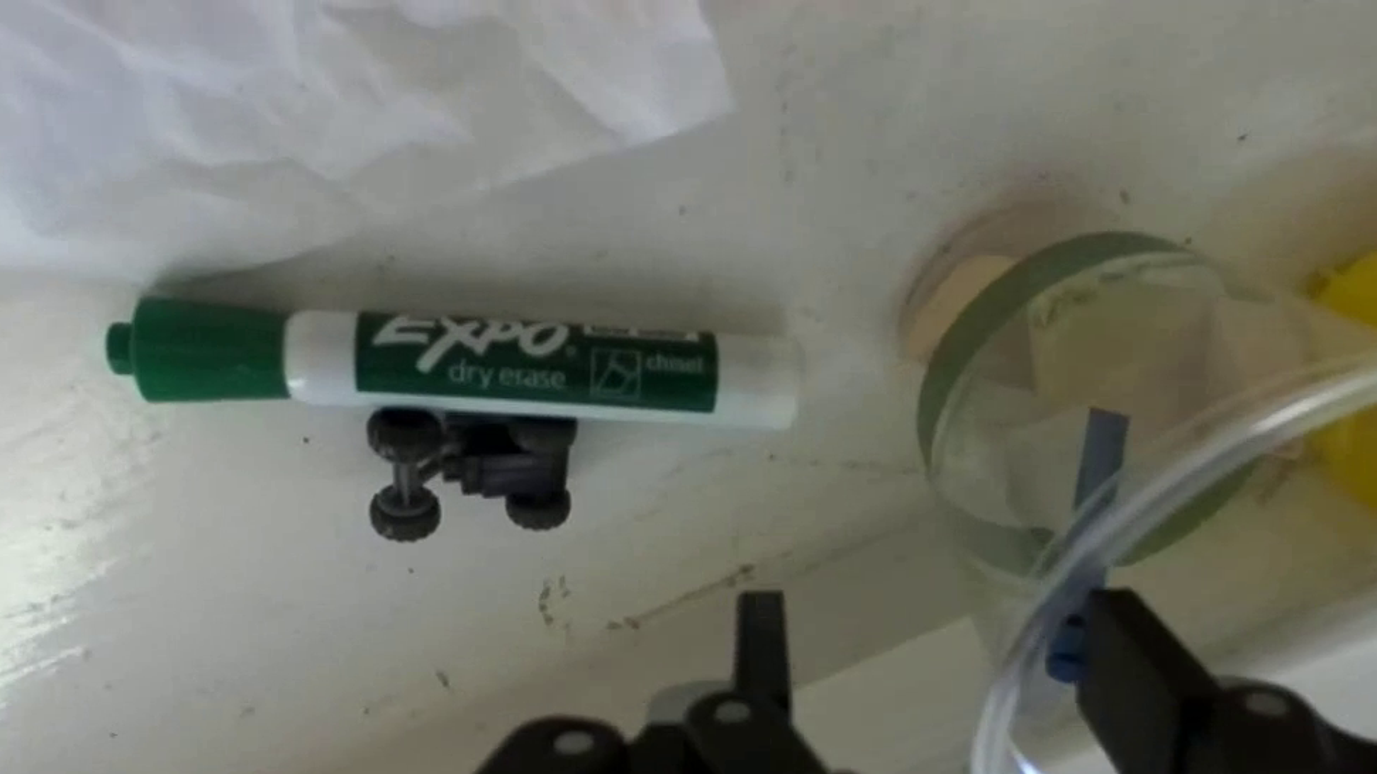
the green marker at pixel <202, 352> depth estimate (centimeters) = 17.6
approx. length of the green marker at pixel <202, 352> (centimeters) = 12.1
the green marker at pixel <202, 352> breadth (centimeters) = 1.6
